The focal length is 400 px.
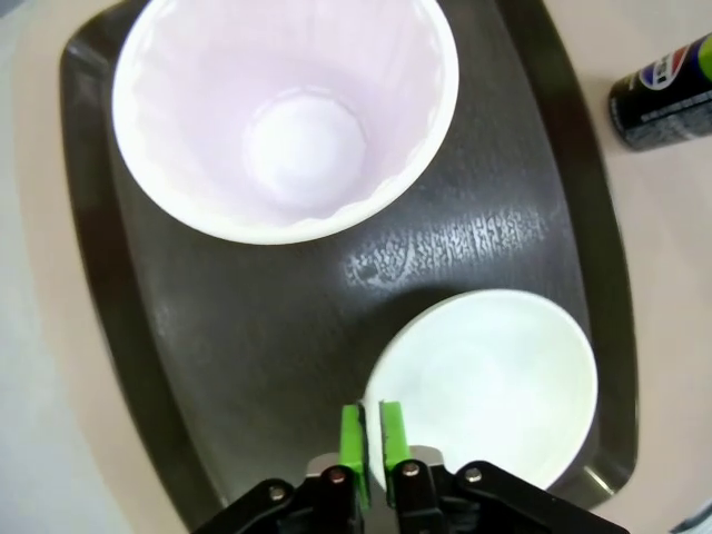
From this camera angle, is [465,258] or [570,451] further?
[465,258]

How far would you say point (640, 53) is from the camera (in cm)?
21.2

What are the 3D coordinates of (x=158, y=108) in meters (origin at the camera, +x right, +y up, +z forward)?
(-0.060, 0.050, 0.106)

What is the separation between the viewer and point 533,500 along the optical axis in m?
0.076

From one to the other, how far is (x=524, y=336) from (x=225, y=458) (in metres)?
0.178

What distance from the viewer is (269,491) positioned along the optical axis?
0.280 ft

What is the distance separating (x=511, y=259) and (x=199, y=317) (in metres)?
0.173

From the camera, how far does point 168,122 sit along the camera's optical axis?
11.3 centimetres

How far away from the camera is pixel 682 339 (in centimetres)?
22.7

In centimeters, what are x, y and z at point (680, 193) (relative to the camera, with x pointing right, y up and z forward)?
(23.4, 5.8, 22.0)

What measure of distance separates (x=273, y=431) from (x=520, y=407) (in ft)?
0.436

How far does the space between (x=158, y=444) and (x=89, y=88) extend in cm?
21.2

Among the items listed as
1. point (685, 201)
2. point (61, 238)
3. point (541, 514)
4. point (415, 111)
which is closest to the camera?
point (541, 514)

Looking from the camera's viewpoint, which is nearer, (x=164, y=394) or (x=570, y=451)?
(x=570, y=451)

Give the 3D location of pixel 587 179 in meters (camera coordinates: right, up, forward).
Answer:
(0.131, 0.053, 0.198)

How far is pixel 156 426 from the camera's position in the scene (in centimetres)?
19.4

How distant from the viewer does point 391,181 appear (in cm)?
10.1

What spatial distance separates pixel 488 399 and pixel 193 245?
17.1 cm

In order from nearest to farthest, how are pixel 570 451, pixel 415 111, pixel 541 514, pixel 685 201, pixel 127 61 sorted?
pixel 541 514
pixel 127 61
pixel 415 111
pixel 570 451
pixel 685 201

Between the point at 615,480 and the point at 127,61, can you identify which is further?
the point at 615,480

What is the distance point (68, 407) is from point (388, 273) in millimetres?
222

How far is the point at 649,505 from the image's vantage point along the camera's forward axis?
0.237 meters

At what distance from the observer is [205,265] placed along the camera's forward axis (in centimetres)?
20.4
